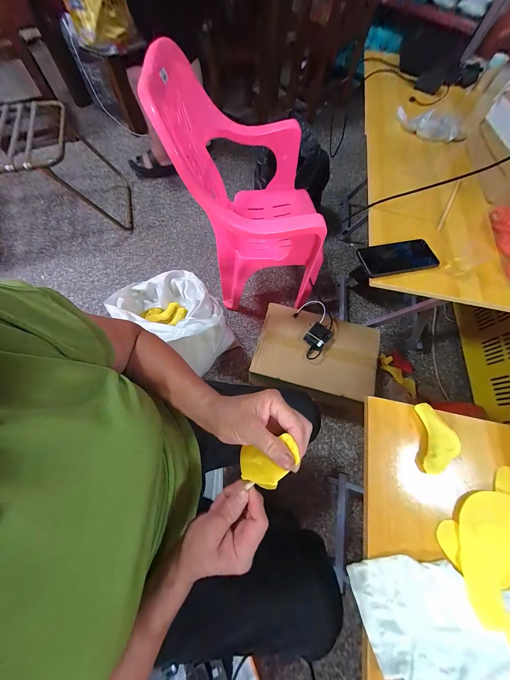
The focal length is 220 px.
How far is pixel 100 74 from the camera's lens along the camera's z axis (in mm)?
1368

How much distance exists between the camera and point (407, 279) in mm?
463

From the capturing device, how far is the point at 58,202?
1.241 metres

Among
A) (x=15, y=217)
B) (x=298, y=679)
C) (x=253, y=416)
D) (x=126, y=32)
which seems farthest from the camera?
(x=15, y=217)

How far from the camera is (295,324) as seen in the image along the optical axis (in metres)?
0.798

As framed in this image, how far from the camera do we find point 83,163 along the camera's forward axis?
1.408 metres

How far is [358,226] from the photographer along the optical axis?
1.149m

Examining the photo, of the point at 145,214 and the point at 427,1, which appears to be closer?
the point at 145,214

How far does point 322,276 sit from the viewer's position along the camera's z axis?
1.155 meters

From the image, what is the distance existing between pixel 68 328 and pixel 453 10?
2.954 metres

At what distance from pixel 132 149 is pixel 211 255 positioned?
0.940 metres

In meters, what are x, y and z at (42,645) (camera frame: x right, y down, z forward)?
(-0.146, 0.209, 0.152)

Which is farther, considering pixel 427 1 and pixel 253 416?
pixel 427 1

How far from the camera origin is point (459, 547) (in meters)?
0.321

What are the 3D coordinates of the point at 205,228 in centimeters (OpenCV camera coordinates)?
(-27.0, -60.7, 120.0)

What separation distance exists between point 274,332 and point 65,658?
716mm

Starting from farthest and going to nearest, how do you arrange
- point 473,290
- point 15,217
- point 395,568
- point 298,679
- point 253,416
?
point 15,217
point 298,679
point 473,290
point 395,568
point 253,416

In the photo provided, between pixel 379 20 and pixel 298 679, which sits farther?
pixel 379 20

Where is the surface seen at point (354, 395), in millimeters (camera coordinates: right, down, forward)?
(346, 192, 767)

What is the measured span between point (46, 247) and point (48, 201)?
0.326m

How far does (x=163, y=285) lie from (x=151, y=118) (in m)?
0.399

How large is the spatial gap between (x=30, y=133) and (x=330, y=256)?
2.024 metres

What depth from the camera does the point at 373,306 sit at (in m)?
1.072
